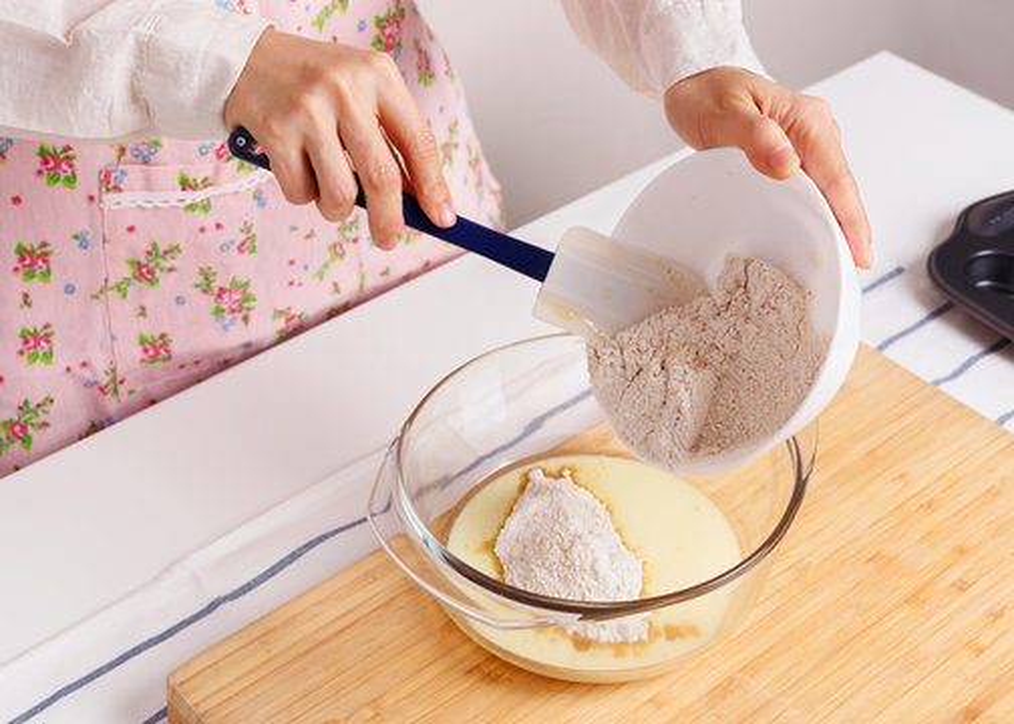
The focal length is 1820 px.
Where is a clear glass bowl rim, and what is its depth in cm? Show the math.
Position in the image: (592, 606)
Opposite edges: (395, 497), (773, 550)
Size in pixels = √((773 - 395)² + (550 - 497)²) = 382 px
Physical size ≈ 18.3 cm
Distance = focal length · physical size / size in pixels = 1820 · 18.3 / 382 = 87.2 cm
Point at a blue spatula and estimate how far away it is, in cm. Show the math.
Position in the image: (566, 276)
Opposite edges: (232, 147), (666, 304)
Size in pixels = √((666 - 232)² + (304 - 147)²) = 462 px
Physical size ≈ 23.7 cm
Distance = focal length · physical size / size in pixels = 1820 · 23.7 / 462 = 93.4 cm
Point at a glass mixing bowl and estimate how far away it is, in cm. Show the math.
Position in the image: (534, 427)
Opposite edges: (389, 455), (763, 572)
Size in pixels = √((763 - 389)² + (572 - 455)²) = 392 px
Physical size ≈ 21.9 cm
Distance = focal length · physical size / size in pixels = 1820 · 21.9 / 392 = 101.7 cm
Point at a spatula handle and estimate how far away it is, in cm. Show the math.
Position in the image: (417, 220)
Opposite edges: (228, 143), (546, 268)
Size in pixels = √((546 - 228)² + (268 - 143)²) = 342 px
Physical size ≈ 17.5 cm
Distance = focal length · physical size / size in pixels = 1820 · 17.5 / 342 = 93.1 cm
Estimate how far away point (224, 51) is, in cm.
91.4
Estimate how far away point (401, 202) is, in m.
0.912
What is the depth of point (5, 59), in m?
0.923
